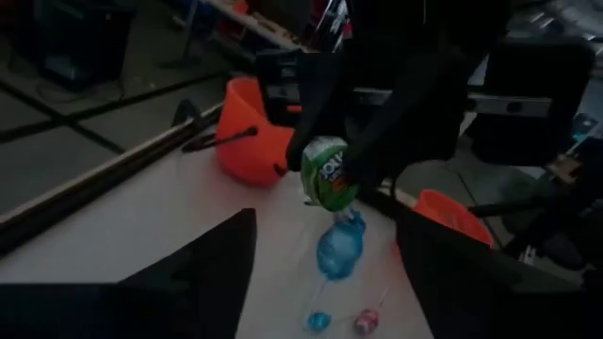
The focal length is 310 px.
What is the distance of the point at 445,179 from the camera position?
3728 millimetres

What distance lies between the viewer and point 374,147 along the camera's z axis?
0.13m

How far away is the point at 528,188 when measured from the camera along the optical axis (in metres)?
5.00

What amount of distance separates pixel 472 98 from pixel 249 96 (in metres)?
0.46

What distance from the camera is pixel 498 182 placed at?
470.0cm

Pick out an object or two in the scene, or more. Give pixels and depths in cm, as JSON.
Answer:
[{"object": "green candy", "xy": [329, 171], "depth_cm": 13.1}]

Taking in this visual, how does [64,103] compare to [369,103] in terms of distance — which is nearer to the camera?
[369,103]

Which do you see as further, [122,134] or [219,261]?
[122,134]

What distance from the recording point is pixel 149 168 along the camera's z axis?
1.499 feet

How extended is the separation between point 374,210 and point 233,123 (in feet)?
1.23

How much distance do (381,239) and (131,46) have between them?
3114 millimetres

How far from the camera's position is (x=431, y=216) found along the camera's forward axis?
1.719ft

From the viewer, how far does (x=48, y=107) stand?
169.8cm

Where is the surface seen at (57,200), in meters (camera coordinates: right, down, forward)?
(-0.267, 0.030, 0.329)

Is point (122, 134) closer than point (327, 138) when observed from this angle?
No

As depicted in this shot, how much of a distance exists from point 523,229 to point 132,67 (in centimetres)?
282.8

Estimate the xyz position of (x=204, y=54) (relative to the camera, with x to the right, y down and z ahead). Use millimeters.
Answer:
(-1161, -1391, 3576)

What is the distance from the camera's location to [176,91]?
8.361ft
